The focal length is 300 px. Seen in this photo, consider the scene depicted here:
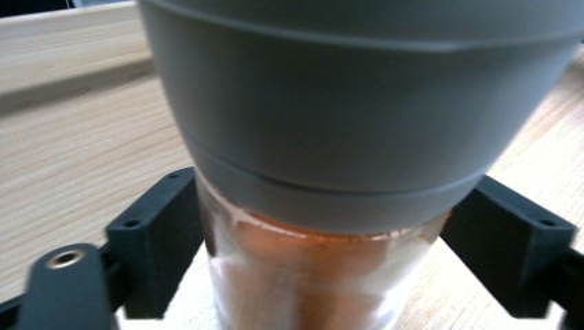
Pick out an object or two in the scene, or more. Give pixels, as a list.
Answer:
- jar (324,206)

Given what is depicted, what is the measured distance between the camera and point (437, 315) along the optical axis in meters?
0.134

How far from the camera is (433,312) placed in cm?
13.5
